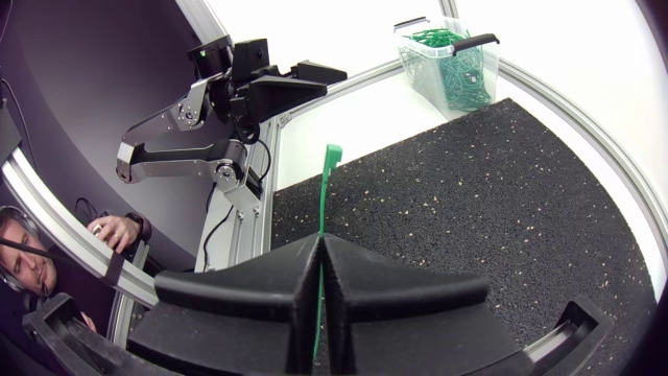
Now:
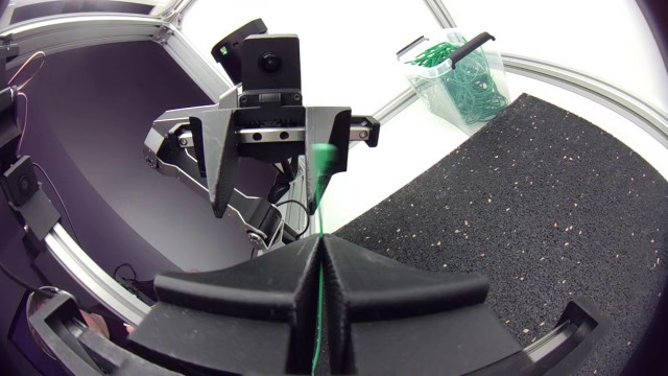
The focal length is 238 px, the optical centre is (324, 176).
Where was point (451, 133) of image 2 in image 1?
[429, 112]
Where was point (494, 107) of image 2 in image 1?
[478, 101]
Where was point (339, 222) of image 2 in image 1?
[304, 174]
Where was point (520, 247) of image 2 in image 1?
[484, 232]
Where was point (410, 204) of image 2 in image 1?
[381, 169]
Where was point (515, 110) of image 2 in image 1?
[497, 110]
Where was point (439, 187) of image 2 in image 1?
[412, 160]
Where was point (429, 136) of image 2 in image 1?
[407, 110]
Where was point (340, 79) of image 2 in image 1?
[329, 35]
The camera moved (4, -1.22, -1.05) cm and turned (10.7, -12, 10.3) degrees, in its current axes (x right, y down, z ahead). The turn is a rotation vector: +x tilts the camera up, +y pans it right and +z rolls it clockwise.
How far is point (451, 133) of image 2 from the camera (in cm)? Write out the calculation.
Same point in image 1: (429, 112)
Lens distortion: too large to triangulate
Estimated depth ≈ 47.4 cm
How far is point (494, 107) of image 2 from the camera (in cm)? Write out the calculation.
Same point in image 1: (478, 101)
Lens distortion: too large to triangulate
Estimated depth ≈ 37.9 cm
